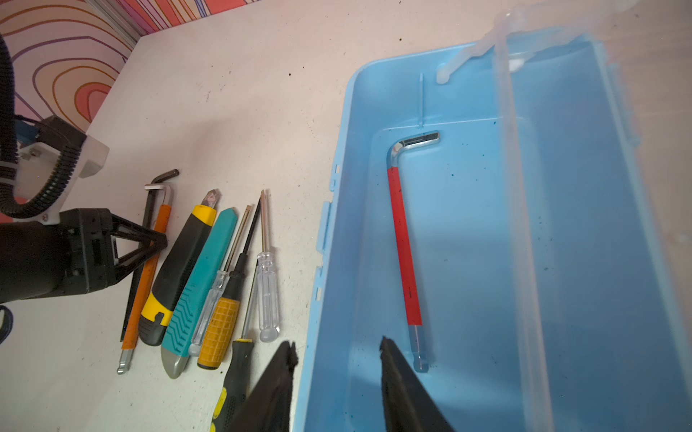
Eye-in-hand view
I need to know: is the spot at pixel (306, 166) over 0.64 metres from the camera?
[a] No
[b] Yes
[a] No

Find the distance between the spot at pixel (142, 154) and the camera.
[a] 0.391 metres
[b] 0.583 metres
[a] 0.391 metres

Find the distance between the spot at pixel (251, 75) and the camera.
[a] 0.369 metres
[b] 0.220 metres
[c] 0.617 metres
[a] 0.369 metres

